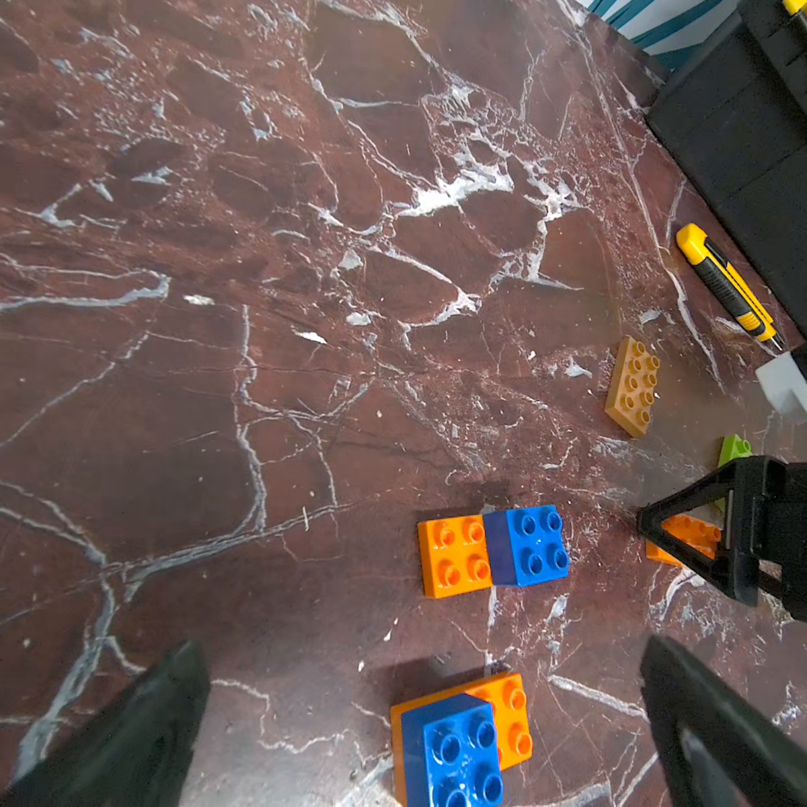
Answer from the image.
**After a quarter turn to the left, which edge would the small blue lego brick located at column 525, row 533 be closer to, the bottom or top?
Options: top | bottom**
top

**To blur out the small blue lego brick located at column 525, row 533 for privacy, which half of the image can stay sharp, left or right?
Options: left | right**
left

